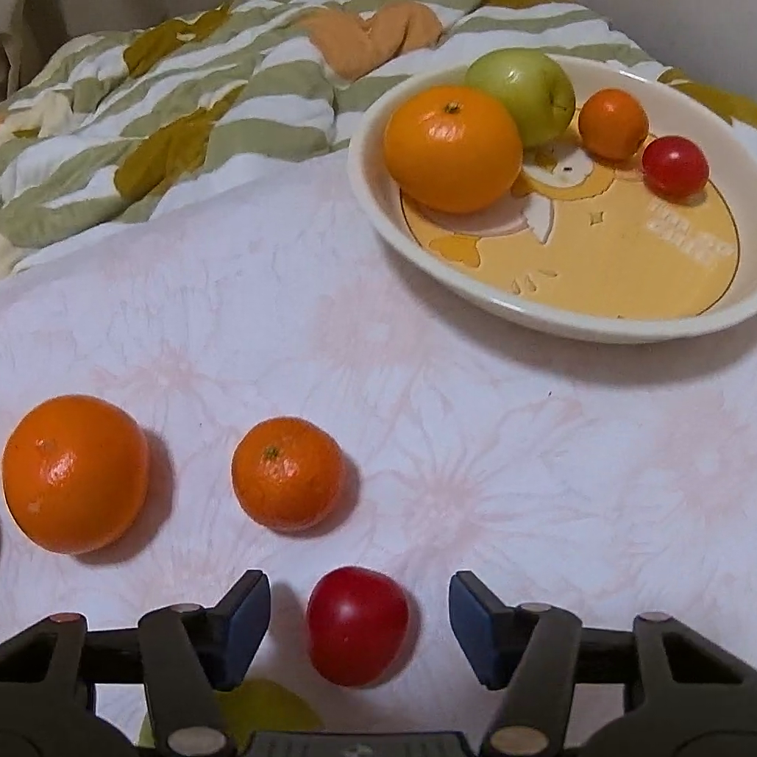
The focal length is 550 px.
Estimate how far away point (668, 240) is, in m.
0.204
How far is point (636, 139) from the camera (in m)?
0.208
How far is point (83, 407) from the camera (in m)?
0.174
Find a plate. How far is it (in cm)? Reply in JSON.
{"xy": [583, 254], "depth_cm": 20.6}
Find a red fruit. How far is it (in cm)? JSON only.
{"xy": [357, 612], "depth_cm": 13.7}
